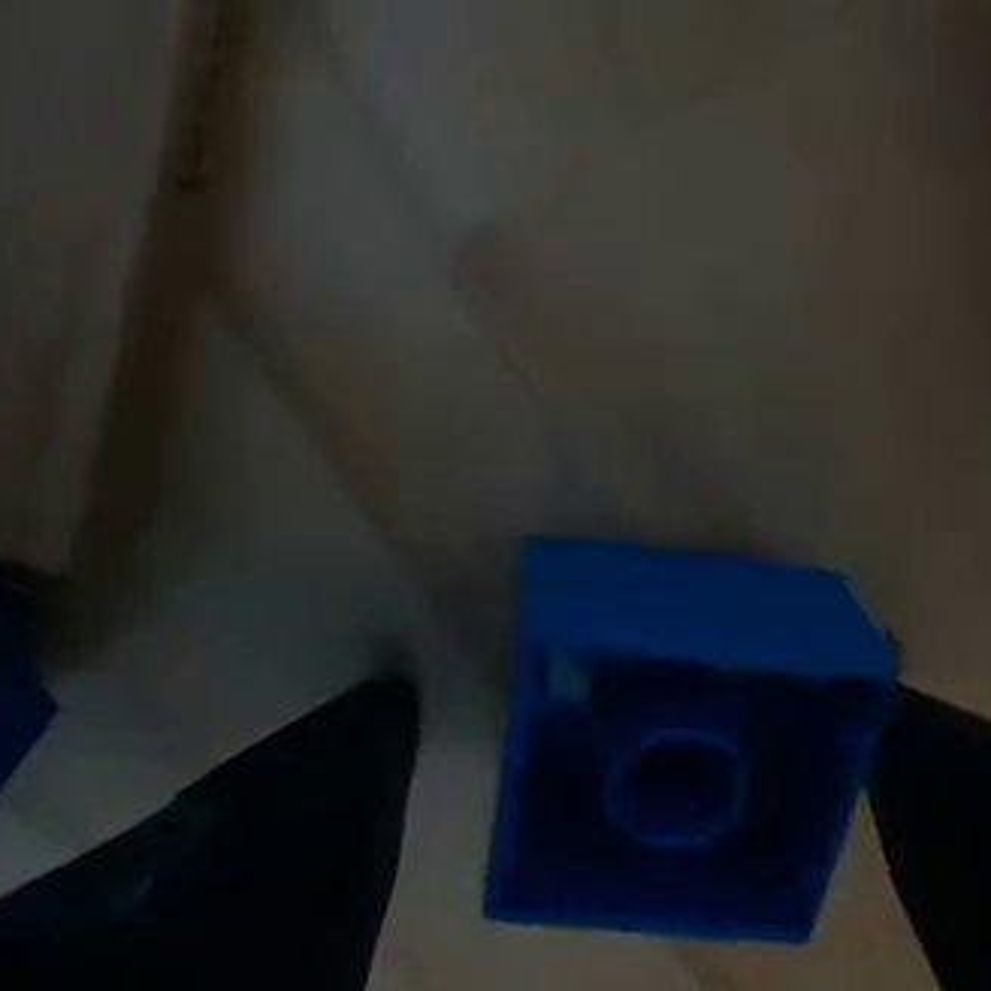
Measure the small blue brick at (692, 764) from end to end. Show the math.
Real size ≈ 3.6 cm
Edges: (673, 934), (717, 556)
Size in pixels = √((717 - 673)² + (934 - 556)²) = 381 px
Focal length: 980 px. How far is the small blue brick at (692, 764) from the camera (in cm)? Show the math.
Distance = focal length × real size / size in pixels = 980 × 3.6 / 381 = 9.3 cm
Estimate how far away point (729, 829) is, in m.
0.091
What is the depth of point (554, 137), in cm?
8.2
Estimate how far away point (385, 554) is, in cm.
9.8
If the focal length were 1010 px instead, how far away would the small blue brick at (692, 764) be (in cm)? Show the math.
Distance = focal length × real size / size in pixels = 1010 × 3.6 / 381 = 9.5 cm
